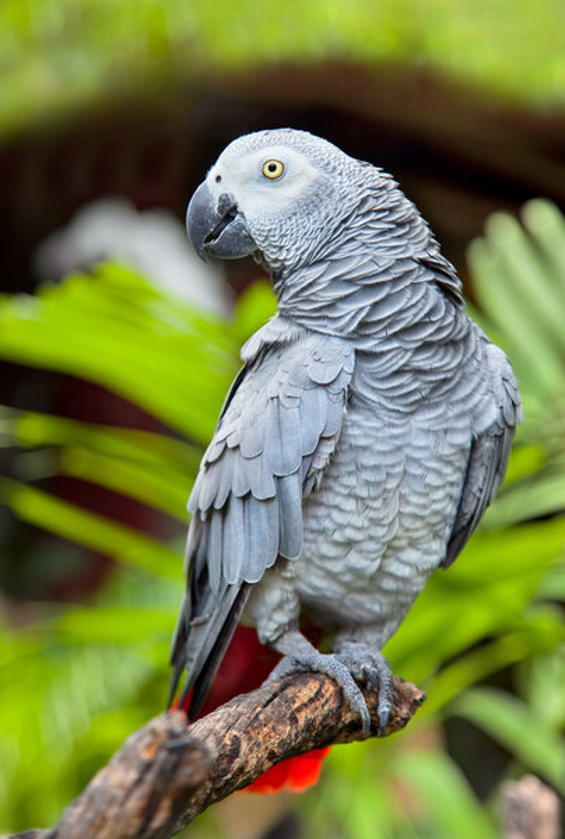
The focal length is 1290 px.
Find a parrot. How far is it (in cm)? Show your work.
Position in the image: (334, 422)
Edge pixels: (347, 154), (364, 729)
Apparent size = sqrt((364 - 347)^2 + (729 - 154)^2) = 575 px
Physical size ≈ 24.5 cm
Distance = focal length * physical size / apparent size = 1290 * 24.5 / 575 = 55.0 cm
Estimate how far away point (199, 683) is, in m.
0.567
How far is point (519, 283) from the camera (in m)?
0.728
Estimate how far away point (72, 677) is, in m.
0.780
